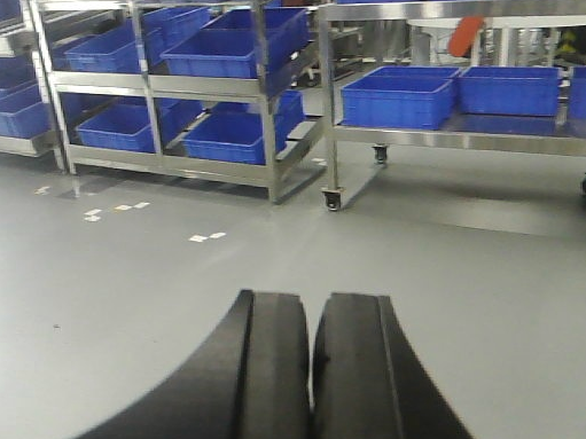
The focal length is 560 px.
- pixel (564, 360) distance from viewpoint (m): 1.48
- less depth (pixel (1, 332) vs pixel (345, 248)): pixel (1, 332)
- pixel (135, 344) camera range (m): 1.63
